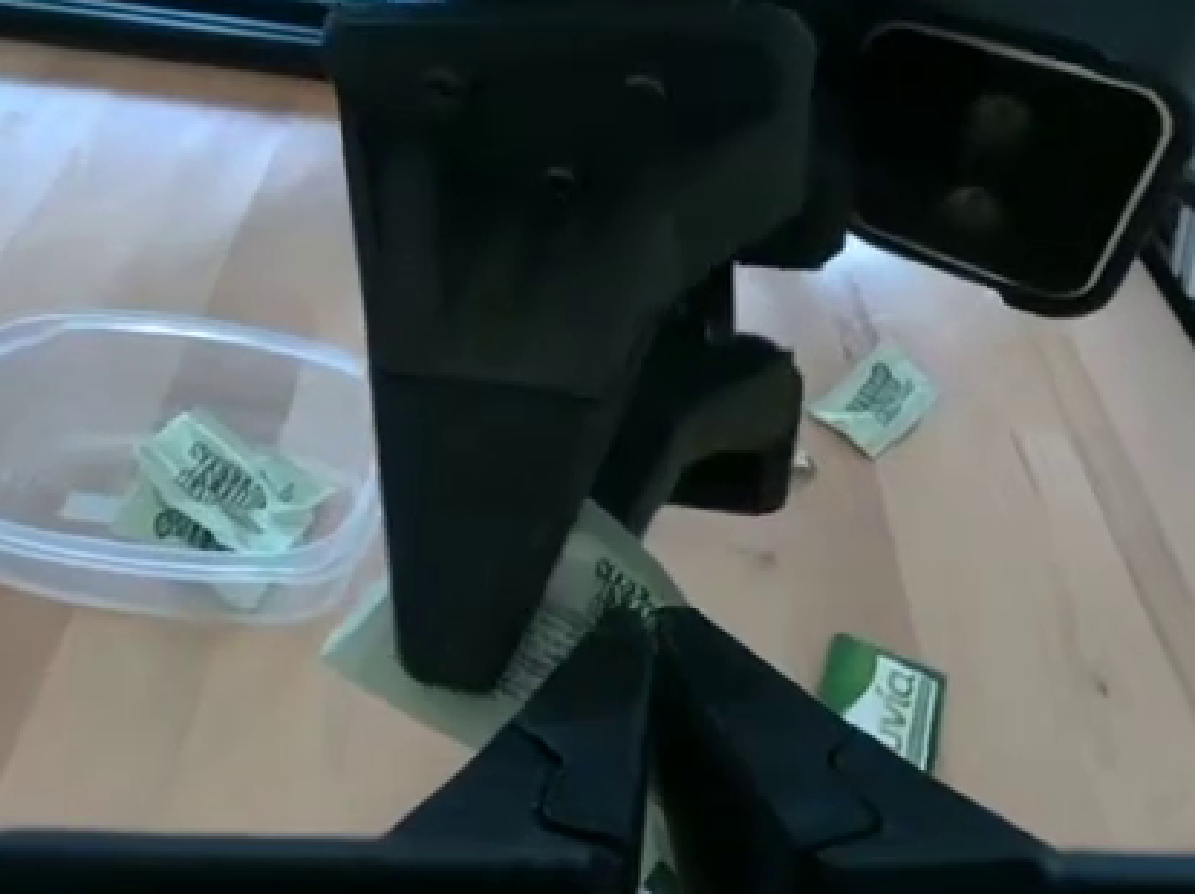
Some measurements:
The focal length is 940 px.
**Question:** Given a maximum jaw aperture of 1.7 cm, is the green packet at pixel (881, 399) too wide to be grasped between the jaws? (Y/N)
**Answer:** Y.

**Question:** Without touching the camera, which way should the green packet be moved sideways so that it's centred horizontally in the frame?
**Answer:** Left.

